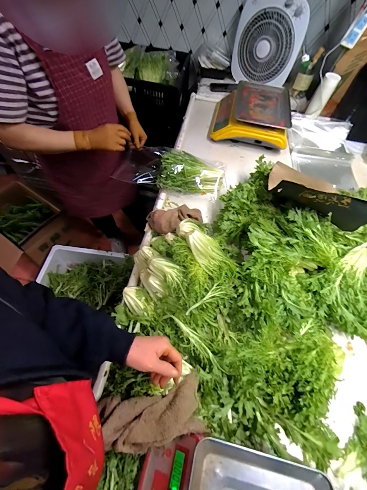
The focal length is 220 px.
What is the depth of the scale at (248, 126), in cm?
100.4
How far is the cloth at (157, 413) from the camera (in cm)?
44.0
